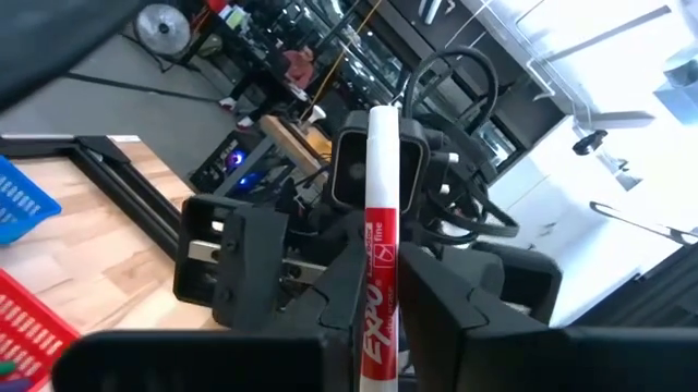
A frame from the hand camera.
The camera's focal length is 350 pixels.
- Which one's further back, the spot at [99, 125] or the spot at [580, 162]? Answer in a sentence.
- Comparing the spot at [580, 162] and the spot at [99, 125], the more distant object is the spot at [580, 162].
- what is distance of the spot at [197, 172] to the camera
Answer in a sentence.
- The camera is separated from the spot at [197, 172] by 2.39 metres.
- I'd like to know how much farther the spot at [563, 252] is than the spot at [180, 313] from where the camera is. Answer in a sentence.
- Behind the spot at [180, 313], at a greater camera distance, sits the spot at [563, 252], by 3.10 metres.
